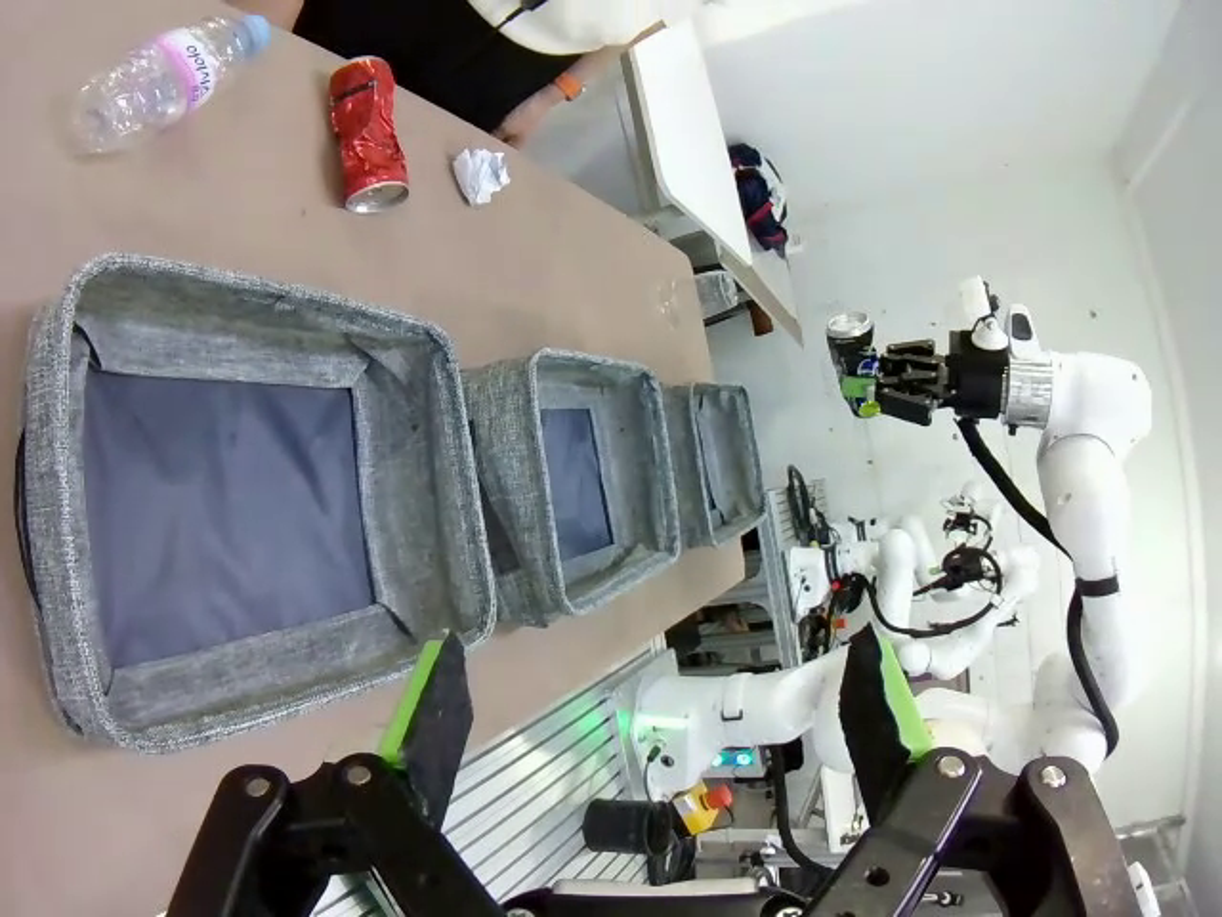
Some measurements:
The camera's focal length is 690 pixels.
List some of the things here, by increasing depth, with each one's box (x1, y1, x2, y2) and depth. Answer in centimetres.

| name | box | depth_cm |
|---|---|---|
| clear plastic bottle | [73, 15, 269, 153] | 29.9 |
| crushed red can | [328, 57, 409, 214] | 46.5 |
| gray fabric basket | [19, 254, 495, 753] | 48.2 |
| gray fabric basket | [464, 350, 680, 627] | 53.4 |
| crumpled white paper | [453, 149, 510, 206] | 62.7 |
| gray fabric basket | [664, 384, 764, 548] | 112.1 |
| white table | [624, 23, 802, 344] | 139.8 |
| dark backpack | [727, 143, 789, 256] | 241.2 |

